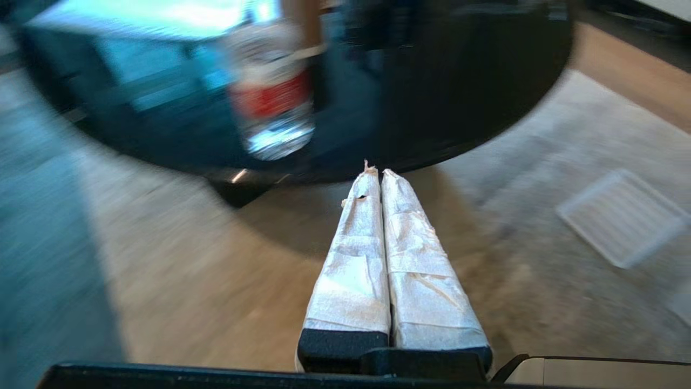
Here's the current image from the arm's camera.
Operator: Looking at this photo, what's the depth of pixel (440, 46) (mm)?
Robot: 524 mm
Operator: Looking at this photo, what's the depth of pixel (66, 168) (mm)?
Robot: 935 mm
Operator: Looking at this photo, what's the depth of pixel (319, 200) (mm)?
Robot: 884 mm
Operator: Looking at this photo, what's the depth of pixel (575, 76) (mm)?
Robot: 1183 mm
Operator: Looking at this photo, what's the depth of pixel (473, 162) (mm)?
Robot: 960 mm
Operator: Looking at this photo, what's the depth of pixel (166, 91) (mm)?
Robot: 451 mm
